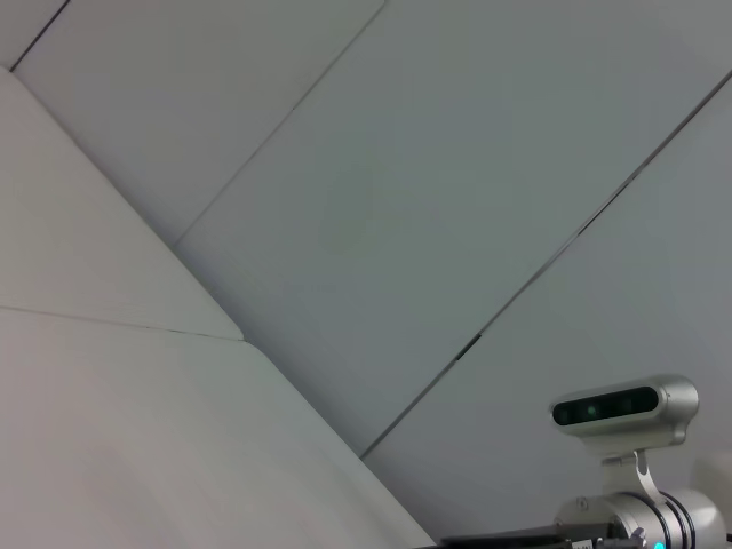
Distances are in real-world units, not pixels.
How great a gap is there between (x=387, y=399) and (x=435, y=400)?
5.9 centimetres

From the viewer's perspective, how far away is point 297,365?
0.88m

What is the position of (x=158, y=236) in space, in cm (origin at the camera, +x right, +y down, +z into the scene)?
(-27.5, -5.9, 96.1)

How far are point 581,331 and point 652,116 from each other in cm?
25.0

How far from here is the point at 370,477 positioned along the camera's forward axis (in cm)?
77.1

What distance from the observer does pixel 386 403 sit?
84.3 cm

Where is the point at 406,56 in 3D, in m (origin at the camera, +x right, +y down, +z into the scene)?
(0.060, -0.277, 0.870)

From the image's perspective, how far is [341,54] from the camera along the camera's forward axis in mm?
898

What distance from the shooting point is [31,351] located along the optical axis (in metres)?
0.47

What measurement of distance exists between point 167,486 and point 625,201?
573 millimetres

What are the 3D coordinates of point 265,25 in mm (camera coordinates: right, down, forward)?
(-123, -337, 933)

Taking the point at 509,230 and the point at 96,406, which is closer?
the point at 96,406

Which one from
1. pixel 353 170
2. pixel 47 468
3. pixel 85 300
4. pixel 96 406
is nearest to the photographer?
pixel 47 468

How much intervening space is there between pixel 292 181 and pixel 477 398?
36.1 cm

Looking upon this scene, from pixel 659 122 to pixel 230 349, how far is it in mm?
535

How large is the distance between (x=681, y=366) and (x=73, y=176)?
2.415 ft

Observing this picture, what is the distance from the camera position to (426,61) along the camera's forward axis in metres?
0.86

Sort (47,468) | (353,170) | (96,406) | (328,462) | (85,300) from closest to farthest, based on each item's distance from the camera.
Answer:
1. (47,468)
2. (96,406)
3. (85,300)
4. (328,462)
5. (353,170)

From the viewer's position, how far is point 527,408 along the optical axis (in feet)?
2.60

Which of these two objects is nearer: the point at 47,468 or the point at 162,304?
the point at 47,468

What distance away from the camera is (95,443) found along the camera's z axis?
1.439 ft

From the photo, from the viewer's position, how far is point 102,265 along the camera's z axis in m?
0.69

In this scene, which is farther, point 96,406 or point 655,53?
point 655,53
